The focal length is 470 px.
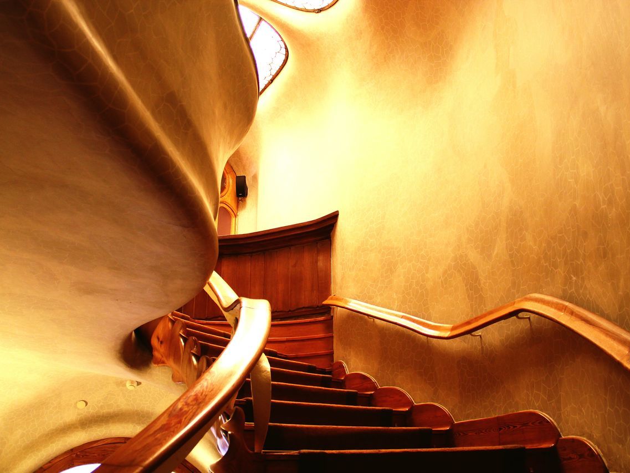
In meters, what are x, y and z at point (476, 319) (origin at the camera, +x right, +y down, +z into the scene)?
(0.87, 0.45, 2.52)

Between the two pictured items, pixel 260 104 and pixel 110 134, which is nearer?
pixel 110 134

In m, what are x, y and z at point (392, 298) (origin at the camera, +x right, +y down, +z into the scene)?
(0.60, 0.48, 3.67)

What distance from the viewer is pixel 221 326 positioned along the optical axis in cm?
523

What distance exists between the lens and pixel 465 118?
318 cm

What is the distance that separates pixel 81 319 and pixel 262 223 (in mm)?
3932

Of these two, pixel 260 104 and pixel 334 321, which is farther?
pixel 260 104

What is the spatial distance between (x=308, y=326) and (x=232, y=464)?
112 inches

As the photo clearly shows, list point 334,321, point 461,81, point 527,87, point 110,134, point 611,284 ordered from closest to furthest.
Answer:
point 110,134 → point 611,284 → point 527,87 → point 461,81 → point 334,321

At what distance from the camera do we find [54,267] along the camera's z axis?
73.8 inches

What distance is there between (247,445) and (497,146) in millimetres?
2143

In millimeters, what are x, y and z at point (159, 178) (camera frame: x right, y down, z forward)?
(-461, -173, 1426)

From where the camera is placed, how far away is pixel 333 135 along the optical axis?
503 centimetres

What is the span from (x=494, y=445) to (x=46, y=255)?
2.20 m

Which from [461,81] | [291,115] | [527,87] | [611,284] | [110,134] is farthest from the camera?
[291,115]

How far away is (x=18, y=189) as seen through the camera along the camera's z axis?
143 cm

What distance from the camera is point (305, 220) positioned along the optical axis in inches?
210

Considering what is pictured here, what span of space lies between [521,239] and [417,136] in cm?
152

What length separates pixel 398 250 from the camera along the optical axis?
3704 millimetres

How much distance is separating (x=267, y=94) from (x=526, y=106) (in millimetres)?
4346

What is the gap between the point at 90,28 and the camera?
119 cm

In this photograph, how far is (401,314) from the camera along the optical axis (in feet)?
10.7

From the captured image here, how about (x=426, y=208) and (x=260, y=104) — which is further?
(x=260, y=104)
